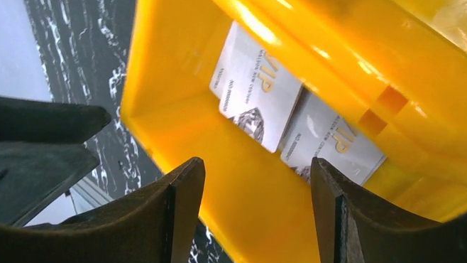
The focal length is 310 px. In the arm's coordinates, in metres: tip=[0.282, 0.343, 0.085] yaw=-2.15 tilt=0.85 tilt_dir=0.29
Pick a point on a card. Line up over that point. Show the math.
Card: at (324, 138)
Going straight down, the gripper lands at: (318, 130)
Error right in the picture ≈ 0.004 m
Error up in the picture ≈ -0.003 m
Picture right, in the arm's axes = (cos(yaw), sin(yaw)) = (cos(-2.15), sin(-2.15)) = (-0.547, -0.837)
Picture up, in the arm's axes = (-sin(yaw), cos(yaw)) = (0.837, -0.547)
Move = error right × picture right + error up × picture up = 0.004 × (-0.547, -0.837) + (-0.003) × (0.837, -0.547) = (-0.005, -0.002) m
Goal = tip + move = (0.282, 0.343) + (-0.005, -0.002) = (0.277, 0.341) m
Length of the move = √((-0.005)² + (-0.002)²) = 0.005 m
Lined up before moving (within 0.02 m)? 0.005 < 0.02, so yes
